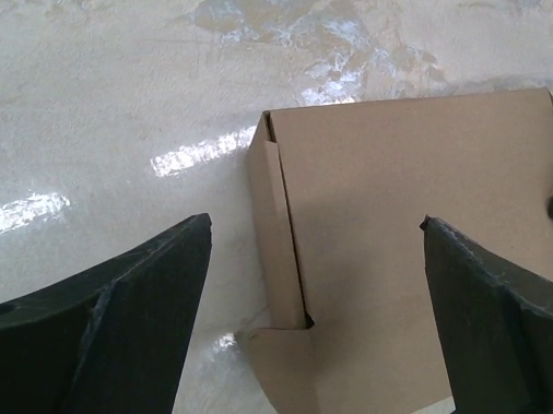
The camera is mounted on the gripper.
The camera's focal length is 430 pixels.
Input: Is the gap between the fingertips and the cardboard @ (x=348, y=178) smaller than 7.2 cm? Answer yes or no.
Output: yes
